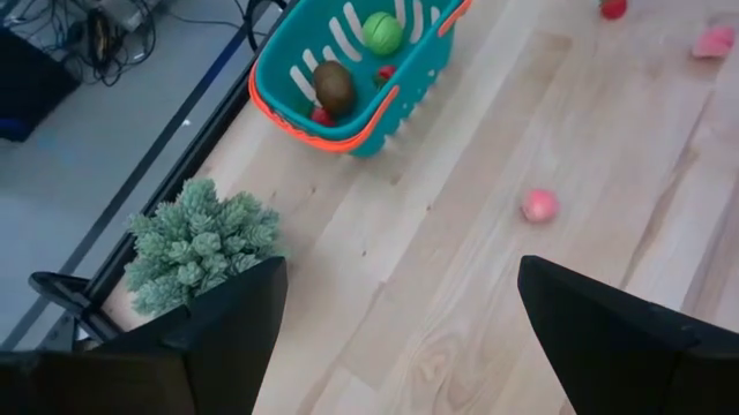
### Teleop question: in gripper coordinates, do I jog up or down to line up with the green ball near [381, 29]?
Up.

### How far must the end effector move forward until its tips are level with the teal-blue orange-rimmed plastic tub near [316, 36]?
15.3 inches.

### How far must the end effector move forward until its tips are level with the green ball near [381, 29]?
15.6 inches.

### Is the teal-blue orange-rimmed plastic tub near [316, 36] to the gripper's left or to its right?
Left.

